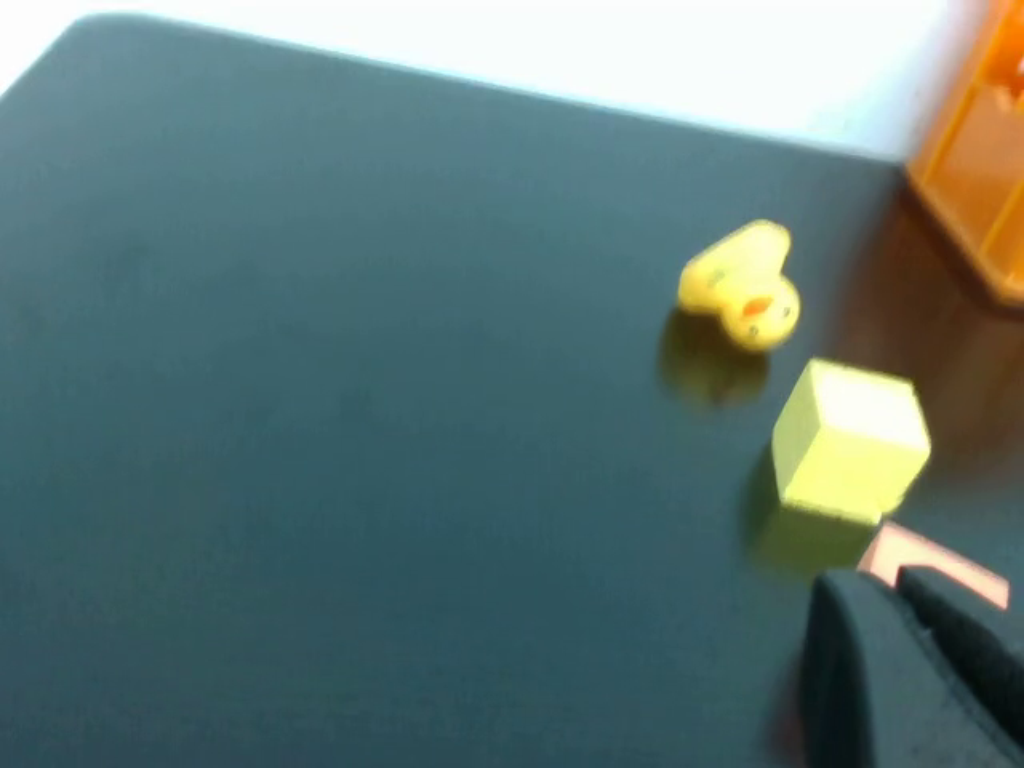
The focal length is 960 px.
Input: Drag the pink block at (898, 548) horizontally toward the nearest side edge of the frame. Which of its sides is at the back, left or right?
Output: left
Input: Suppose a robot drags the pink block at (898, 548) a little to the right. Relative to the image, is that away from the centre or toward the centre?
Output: away from the centre
